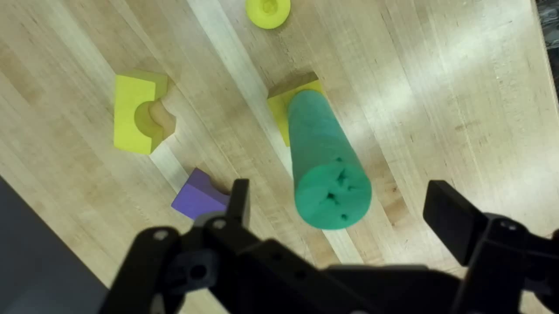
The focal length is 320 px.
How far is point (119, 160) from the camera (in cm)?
37.2
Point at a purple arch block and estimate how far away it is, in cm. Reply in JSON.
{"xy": [198, 199], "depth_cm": 34.3}
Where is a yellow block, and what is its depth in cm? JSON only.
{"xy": [140, 84], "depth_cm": 29.8}
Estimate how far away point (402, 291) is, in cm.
8.5
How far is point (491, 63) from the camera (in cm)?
32.0
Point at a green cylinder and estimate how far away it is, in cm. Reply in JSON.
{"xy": [332, 182], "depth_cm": 15.1}
